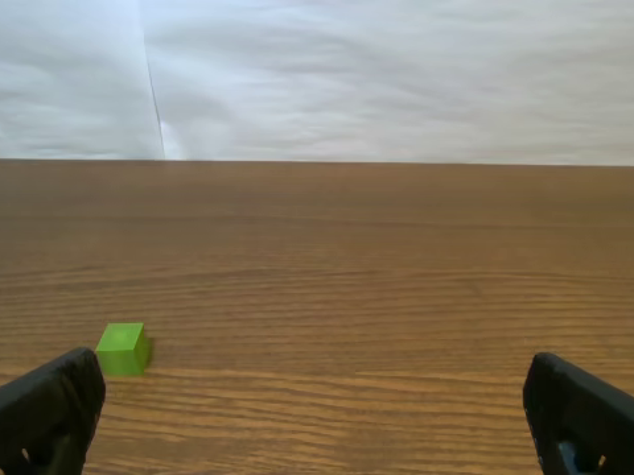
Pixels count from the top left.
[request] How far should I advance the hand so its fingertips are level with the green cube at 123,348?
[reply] 5.0in.
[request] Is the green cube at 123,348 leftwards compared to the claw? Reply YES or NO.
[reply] YES
